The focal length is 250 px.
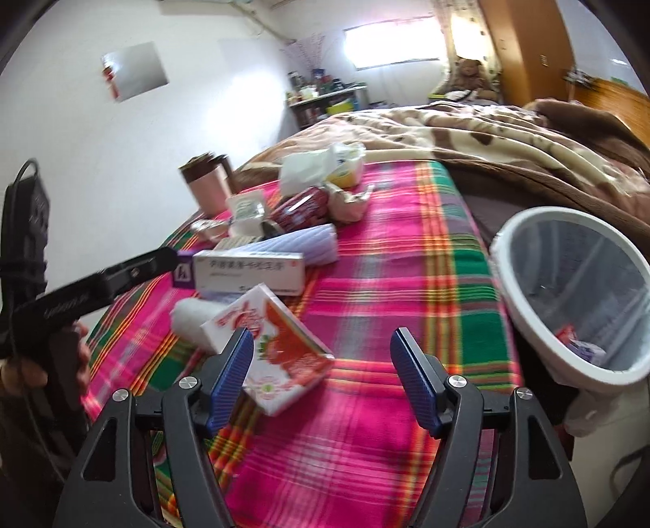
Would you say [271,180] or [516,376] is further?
[271,180]

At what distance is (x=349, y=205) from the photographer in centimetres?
27.7

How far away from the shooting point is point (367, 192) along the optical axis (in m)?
0.300

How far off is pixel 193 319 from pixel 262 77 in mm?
2423

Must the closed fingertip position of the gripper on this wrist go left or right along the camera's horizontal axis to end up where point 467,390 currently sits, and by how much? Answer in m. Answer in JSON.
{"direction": "right", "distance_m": 0.050}

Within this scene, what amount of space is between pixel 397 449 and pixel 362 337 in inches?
3.49

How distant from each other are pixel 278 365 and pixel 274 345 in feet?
0.041

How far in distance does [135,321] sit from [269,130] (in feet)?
6.986

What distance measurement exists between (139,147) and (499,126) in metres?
1.655

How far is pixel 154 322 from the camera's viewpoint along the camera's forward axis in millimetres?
279

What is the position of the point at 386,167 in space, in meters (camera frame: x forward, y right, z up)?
(0.419, 0.123, 0.186)

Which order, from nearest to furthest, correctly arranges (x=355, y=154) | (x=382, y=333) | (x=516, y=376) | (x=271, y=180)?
(x=516, y=376) → (x=382, y=333) → (x=355, y=154) → (x=271, y=180)

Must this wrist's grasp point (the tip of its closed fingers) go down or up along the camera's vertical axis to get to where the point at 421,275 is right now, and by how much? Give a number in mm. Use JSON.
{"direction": "up", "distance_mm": 31}

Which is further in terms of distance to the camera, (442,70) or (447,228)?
(442,70)

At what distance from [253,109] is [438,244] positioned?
2.129 metres

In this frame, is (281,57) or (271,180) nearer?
(271,180)

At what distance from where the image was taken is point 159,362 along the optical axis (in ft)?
0.714

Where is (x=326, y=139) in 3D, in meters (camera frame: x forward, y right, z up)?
(0.939, 0.032, 0.537)

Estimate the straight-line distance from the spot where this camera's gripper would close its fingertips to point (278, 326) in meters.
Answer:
0.032

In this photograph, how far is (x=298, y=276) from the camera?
0.222 m

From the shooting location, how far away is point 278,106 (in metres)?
2.013

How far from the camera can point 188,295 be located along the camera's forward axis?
301 mm

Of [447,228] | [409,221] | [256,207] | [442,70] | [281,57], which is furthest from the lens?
[281,57]

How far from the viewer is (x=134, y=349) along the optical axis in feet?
0.807

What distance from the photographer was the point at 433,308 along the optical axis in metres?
0.180

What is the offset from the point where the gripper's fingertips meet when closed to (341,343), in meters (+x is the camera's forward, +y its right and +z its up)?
(0.054, 0.016, -0.019)

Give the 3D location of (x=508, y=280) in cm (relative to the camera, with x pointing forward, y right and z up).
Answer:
(16.6, 15.9, -0.9)
